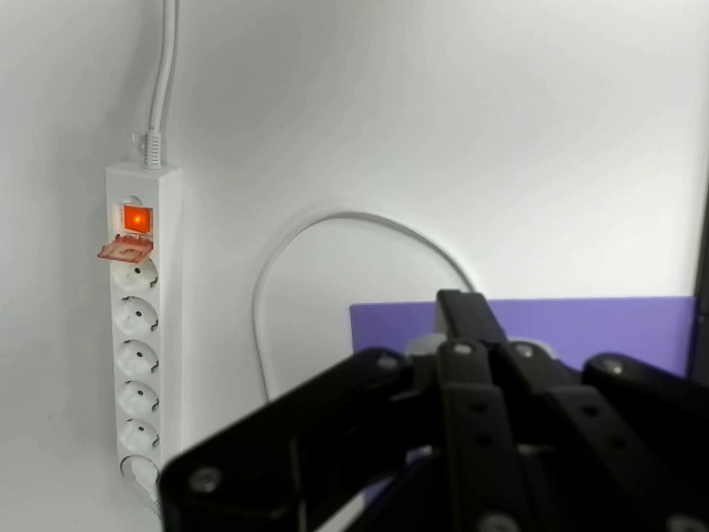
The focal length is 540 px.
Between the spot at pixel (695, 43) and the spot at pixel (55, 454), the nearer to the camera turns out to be the spot at pixel (695, 43).
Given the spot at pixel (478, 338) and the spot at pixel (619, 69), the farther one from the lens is the spot at pixel (619, 69).
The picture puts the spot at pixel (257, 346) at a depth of 0.516 m.
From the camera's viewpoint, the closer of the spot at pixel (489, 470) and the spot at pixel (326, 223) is the spot at pixel (489, 470).
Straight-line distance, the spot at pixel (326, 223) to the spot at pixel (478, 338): 0.341 m.
